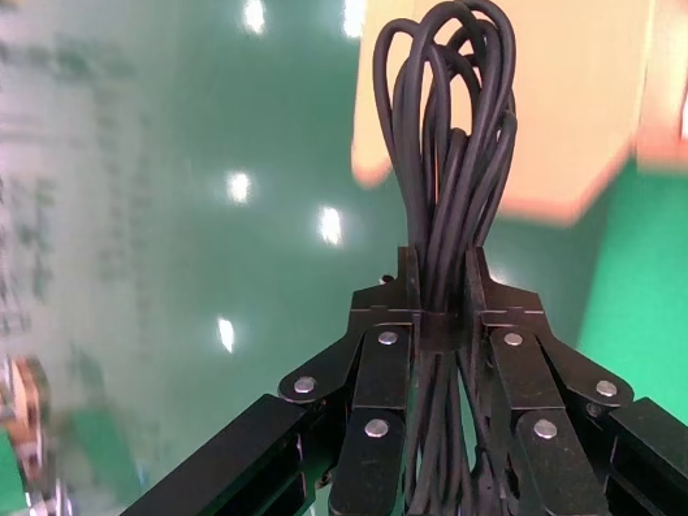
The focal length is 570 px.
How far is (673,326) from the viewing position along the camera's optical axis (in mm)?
325

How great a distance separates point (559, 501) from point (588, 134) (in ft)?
1.036

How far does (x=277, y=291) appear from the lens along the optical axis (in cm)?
71.4

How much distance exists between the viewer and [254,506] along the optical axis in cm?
9.3

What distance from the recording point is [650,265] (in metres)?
0.332

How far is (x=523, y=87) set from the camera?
0.377m

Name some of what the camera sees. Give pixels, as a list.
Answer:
- data cable (444, 133)

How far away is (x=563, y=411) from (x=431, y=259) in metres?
0.070

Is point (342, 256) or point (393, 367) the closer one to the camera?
point (393, 367)

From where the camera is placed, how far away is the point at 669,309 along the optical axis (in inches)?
12.82

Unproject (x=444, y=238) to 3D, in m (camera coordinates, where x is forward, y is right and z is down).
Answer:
(0.155, 0.028, -0.005)

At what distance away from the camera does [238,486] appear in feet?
0.289

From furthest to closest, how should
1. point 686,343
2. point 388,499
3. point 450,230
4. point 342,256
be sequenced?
point 342,256 > point 686,343 > point 450,230 > point 388,499

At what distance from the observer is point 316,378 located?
11.3cm

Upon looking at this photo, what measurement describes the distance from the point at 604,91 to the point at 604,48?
0.085 feet

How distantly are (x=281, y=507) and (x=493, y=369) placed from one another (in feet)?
0.159

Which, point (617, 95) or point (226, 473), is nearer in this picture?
point (226, 473)

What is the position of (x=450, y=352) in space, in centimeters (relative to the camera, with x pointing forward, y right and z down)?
(15.6, 3.0, 2.7)
